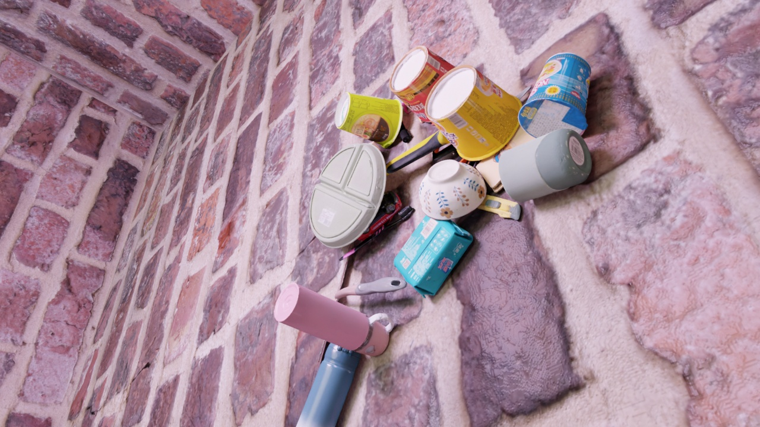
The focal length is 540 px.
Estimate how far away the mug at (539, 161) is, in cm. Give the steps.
Edges: (502, 182), (588, 148)
True span ≈ 13.4 cm
Span in pixels = √((588 - 502)² + (182 - 148)²) = 92 px
Distance = focal length · true span / span in pixels = 540 · 13.4 / 92 = 78.7 cm
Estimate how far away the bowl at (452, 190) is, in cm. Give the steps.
Edges: (418, 189), (486, 189)
True span ≈ 11.2 cm
Span in pixels = 486 - 418 = 68 px
Distance = focal length · true span / span in pixels = 540 · 11.2 / 68 = 88.9 cm
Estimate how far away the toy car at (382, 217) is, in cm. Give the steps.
Edges: (393, 191), (363, 240)
True span ≈ 11.5 cm
Span in pixels = √((393 - 363)² + (240 - 191)²) = 57 px
Distance = focal length · true span / span in pixels = 540 · 11.5 / 57 = 108.9 cm
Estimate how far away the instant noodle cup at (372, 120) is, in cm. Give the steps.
Edges: (335, 114), (402, 124)
True span ≈ 14.8 cm
Span in pixels = √((402 - 335)² + (124 - 114)²) = 68 px
Distance = focal length · true span / span in pixels = 540 · 14.8 / 68 = 117.5 cm
